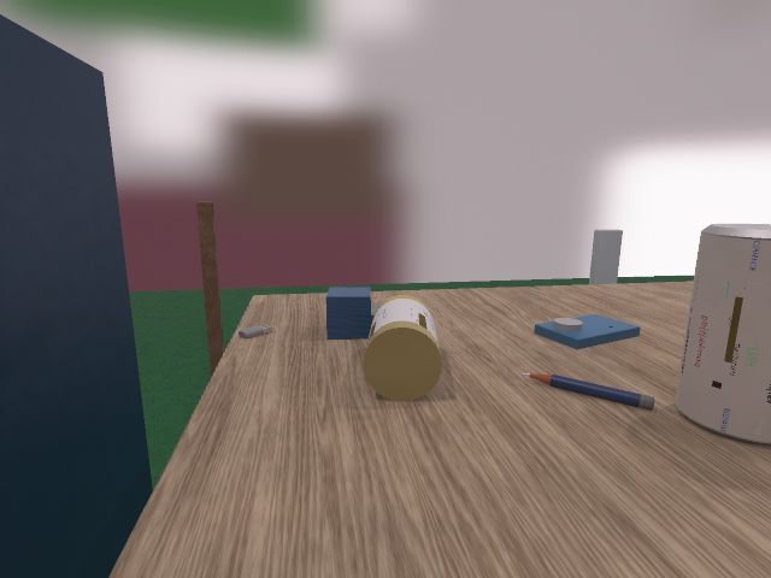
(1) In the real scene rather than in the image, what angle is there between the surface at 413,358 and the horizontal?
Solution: Roughly 90 degrees.
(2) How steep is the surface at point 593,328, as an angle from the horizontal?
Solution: Roughly 0 degrees.
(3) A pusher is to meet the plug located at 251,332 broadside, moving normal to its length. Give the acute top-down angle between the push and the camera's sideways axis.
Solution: Roughly 39 degrees.
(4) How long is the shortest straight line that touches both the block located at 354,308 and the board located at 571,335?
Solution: Roughly 165 mm.
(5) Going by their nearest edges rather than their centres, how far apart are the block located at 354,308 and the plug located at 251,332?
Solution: Roughly 57 mm.
